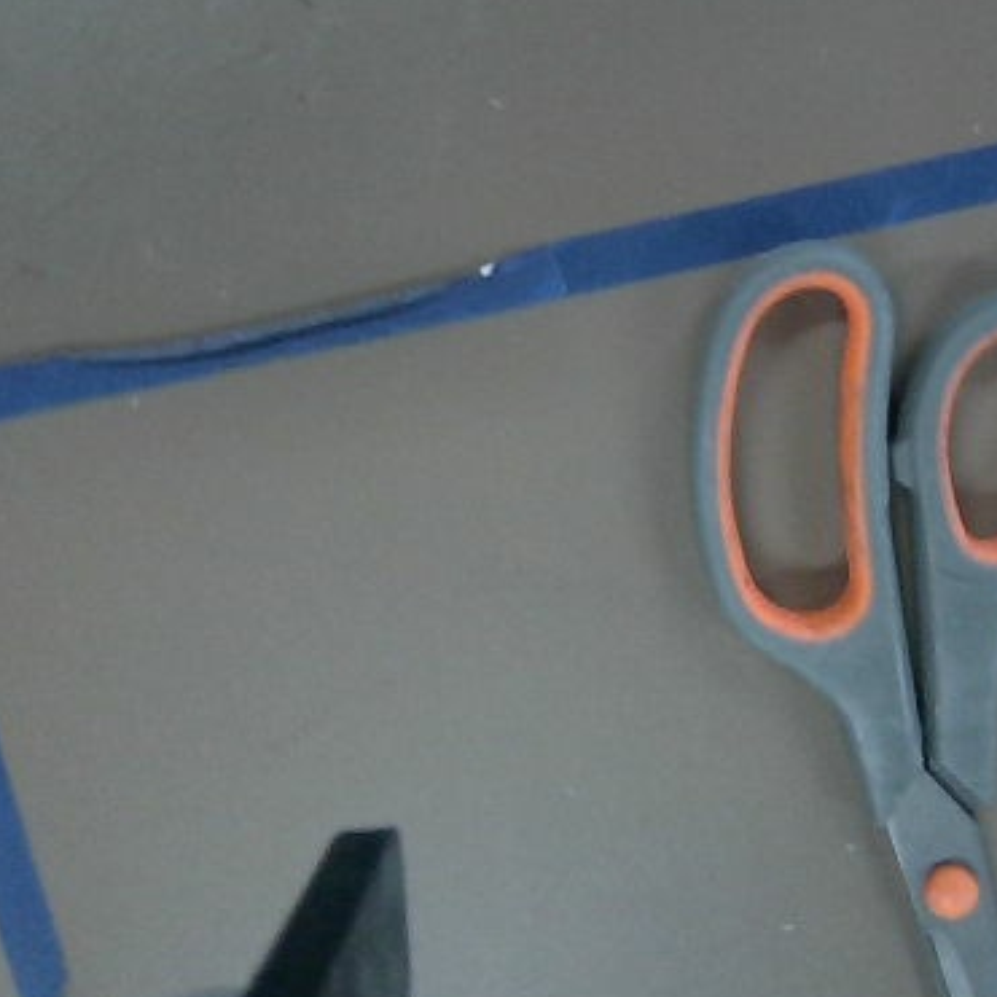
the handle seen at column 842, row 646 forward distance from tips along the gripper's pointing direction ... 5.4 cm
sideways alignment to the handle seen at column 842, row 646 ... Right 1.5 cm
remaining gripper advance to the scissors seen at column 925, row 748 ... 6.1 cm
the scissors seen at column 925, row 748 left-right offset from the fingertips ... Right 3.1 cm
